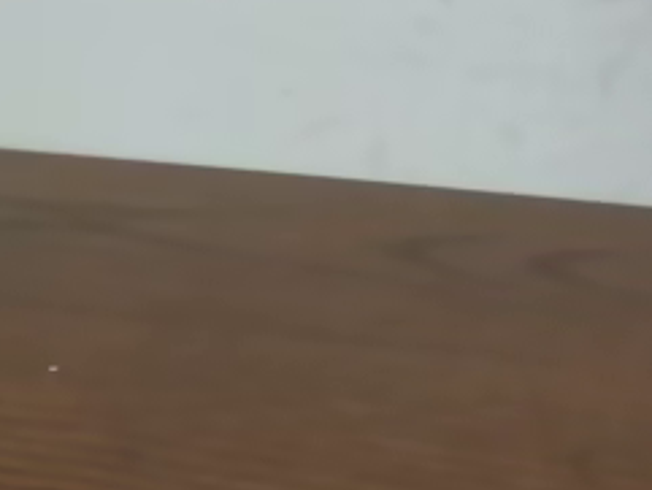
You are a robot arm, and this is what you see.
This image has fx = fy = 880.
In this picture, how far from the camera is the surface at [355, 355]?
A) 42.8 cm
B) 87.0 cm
A
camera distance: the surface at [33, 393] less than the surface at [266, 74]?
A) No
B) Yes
B
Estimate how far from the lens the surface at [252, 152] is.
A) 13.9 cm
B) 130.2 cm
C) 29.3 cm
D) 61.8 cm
D
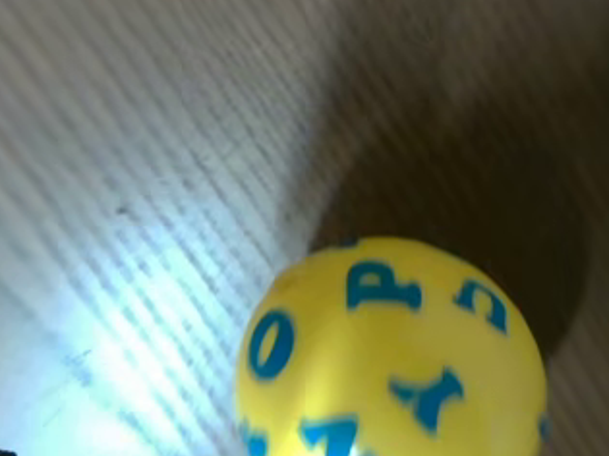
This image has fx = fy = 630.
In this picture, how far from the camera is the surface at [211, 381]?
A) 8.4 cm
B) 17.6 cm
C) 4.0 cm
B
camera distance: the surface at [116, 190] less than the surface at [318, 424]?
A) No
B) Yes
A
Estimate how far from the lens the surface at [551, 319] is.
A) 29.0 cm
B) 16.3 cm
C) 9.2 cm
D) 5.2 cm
B
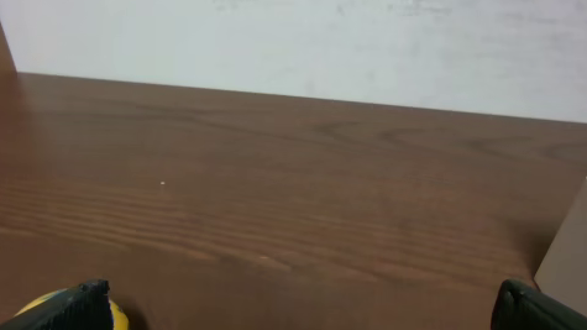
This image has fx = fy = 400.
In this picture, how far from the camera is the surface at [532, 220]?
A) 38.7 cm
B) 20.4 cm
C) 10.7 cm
A
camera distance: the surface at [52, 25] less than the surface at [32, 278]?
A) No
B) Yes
A
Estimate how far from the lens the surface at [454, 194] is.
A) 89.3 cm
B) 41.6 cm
B
